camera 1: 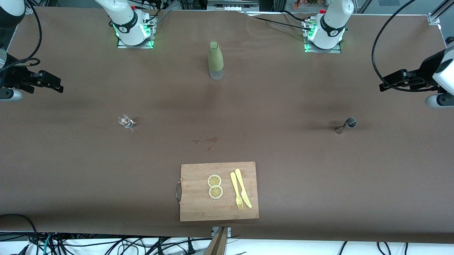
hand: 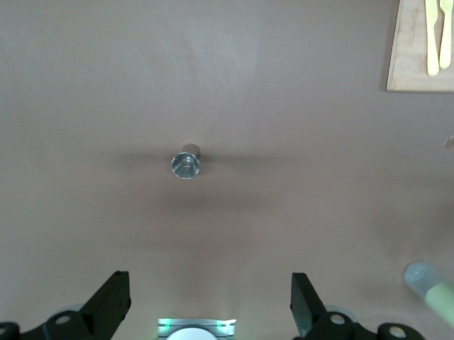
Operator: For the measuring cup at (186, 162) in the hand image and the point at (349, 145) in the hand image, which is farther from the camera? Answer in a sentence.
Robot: The farther one is the point at (349, 145) in the hand image.
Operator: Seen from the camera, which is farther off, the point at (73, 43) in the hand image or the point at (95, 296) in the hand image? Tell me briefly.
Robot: The point at (73, 43) in the hand image, by depth.
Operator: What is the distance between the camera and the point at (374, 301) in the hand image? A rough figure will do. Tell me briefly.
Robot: Looks like 74 cm.
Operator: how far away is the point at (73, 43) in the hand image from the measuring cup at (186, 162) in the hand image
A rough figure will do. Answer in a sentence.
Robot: It's about 32 cm.
